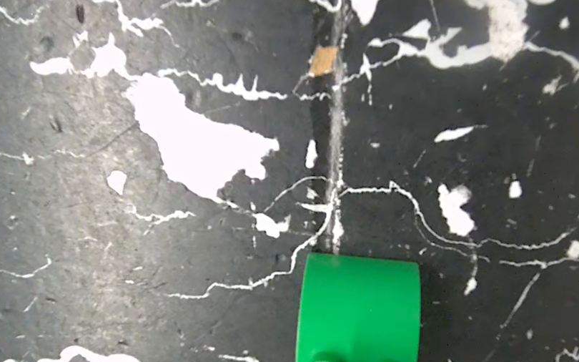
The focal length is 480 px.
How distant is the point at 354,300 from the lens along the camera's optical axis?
0.116 meters

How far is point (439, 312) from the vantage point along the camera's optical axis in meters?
0.134

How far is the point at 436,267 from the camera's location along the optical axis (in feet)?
0.432

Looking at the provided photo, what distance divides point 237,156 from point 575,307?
0.104m

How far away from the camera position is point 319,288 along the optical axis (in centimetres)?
12.0

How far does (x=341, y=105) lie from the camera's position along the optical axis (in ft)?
0.422

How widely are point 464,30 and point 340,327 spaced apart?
7.6 centimetres

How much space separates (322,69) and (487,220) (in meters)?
0.059

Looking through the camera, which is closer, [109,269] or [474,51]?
[474,51]

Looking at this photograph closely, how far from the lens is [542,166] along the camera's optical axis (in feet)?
0.402

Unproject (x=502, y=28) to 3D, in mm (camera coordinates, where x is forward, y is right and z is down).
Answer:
(119, 54, -36)

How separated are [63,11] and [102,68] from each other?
1.6 centimetres

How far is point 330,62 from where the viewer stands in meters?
0.127

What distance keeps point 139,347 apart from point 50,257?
3.5 centimetres

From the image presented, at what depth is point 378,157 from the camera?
12.9 centimetres

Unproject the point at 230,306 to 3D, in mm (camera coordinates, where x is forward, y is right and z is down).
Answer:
(143, -17, 35)

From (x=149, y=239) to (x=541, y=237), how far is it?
0.111 metres

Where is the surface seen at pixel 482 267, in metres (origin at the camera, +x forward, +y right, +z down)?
(0.129, 0.055, 0.023)

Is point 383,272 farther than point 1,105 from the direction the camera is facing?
No

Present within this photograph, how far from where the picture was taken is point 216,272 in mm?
142
